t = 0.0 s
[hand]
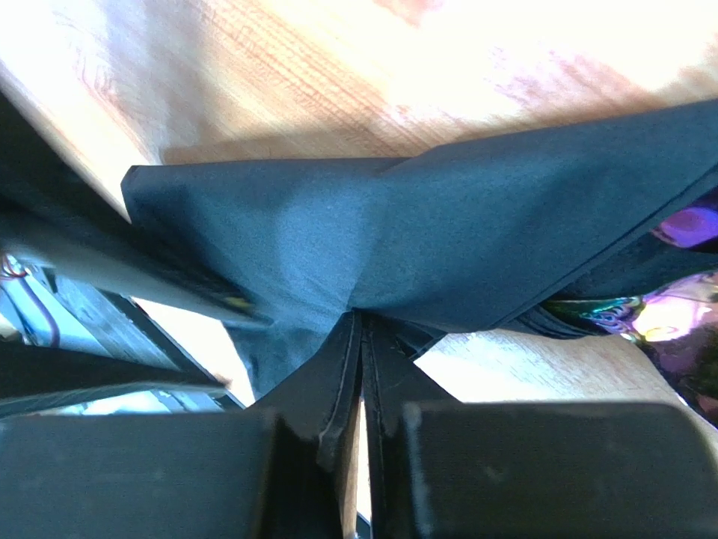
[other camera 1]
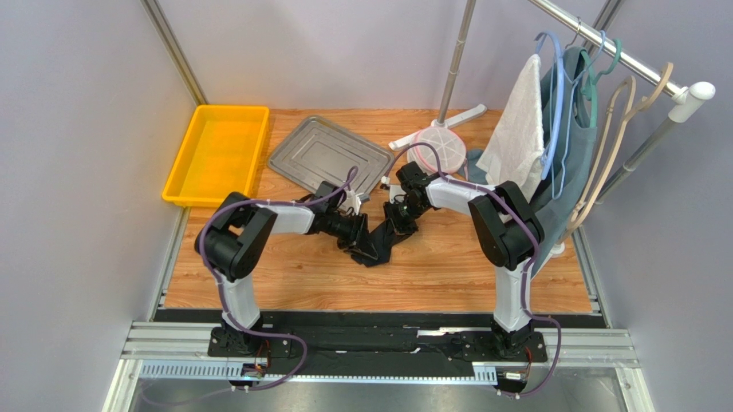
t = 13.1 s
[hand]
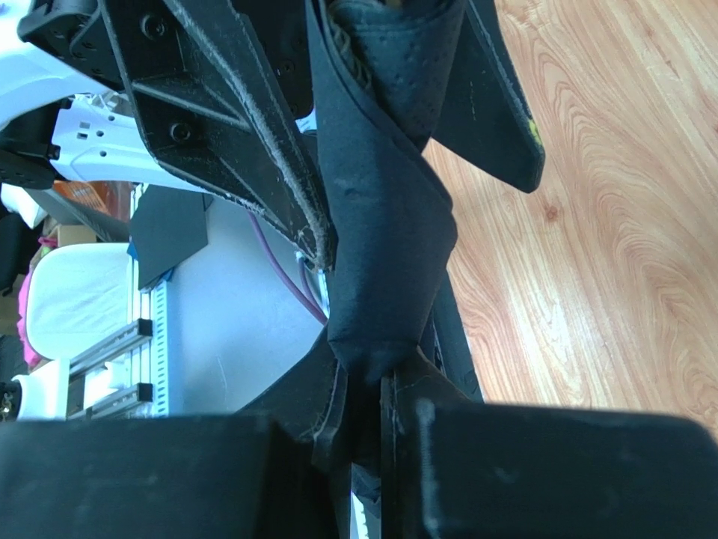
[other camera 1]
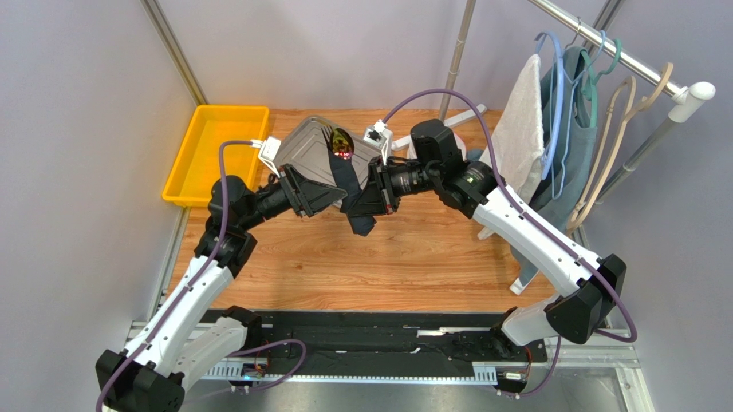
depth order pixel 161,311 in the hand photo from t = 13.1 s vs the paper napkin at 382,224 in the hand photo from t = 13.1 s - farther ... pixel 161,311 in the hand photo from t = 13.1 s
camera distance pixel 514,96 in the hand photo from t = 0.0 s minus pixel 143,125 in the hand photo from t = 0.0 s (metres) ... -0.08
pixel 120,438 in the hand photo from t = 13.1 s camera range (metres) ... 0.03
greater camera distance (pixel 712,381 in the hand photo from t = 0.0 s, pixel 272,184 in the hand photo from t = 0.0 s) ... pixel 272,184 in the hand photo from t = 0.0 s
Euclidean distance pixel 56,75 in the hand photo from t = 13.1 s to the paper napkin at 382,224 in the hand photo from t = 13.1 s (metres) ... 0.29
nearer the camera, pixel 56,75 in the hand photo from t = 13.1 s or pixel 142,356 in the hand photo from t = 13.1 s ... pixel 56,75 in the hand photo from t = 13.1 s
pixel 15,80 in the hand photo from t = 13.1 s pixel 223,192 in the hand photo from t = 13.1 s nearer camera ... pixel 223,192 in the hand photo from t = 13.1 s
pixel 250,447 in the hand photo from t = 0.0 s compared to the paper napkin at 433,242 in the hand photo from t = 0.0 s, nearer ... pixel 250,447 in the hand photo from t = 0.0 s
